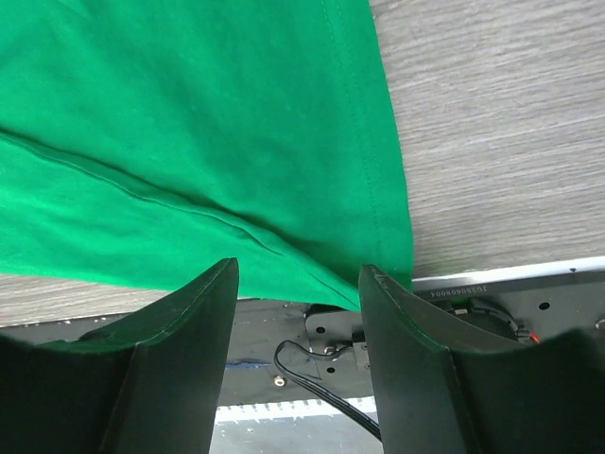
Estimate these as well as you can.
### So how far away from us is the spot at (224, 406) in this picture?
30.6 centimetres.

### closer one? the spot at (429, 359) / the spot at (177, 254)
The spot at (429, 359).

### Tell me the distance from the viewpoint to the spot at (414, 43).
16.8 centimetres.

